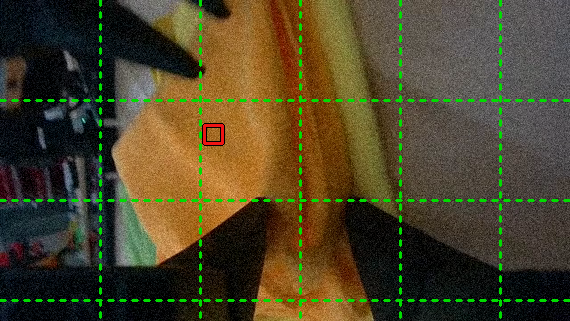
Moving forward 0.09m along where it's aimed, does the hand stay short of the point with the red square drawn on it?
No.
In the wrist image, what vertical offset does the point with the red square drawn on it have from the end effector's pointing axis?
Around 0.016m up, I think.
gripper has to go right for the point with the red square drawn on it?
No.
